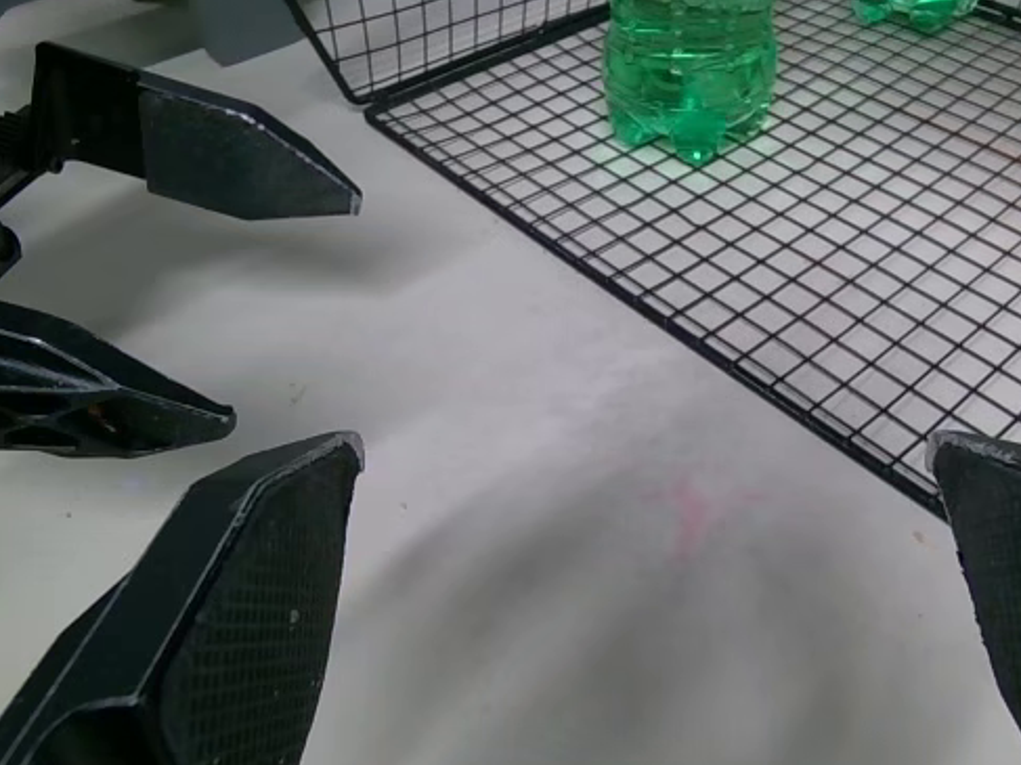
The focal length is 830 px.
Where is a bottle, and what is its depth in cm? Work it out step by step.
Pixel: (690, 40)
Edge pixels: (606, 39), (774, 39)
Size in the image = 774 − 606 = 168 px
Real size ≈ 5.9 cm
Distance from the camera = focal length × real size / size in the image = 830 × 5.9 / 168 = 29.1 cm
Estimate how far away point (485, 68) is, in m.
0.350
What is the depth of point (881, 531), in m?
0.193
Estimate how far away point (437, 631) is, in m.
0.178
